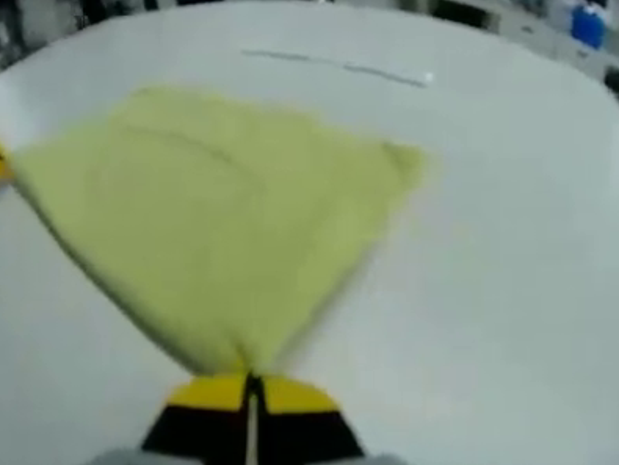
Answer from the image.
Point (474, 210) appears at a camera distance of 21.8 cm.
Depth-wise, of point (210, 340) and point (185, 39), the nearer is point (210, 340).
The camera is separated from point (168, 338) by 15.0 cm.
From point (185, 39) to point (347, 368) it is 72.2 cm.
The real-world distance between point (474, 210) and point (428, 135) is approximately 10.2 cm.
